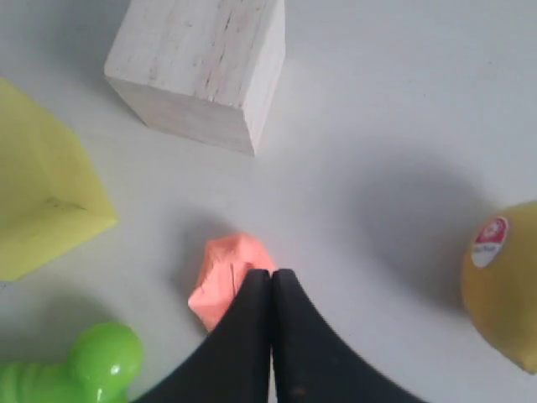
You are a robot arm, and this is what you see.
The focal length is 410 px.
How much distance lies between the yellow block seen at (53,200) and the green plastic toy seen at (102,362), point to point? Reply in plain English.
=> 7.0 centimeters
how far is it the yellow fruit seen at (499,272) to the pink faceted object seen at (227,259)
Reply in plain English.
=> Roughly 10.8 centimeters in a straight line.
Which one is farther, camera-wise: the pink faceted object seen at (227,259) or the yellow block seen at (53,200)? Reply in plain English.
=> The pink faceted object is the more distant one.
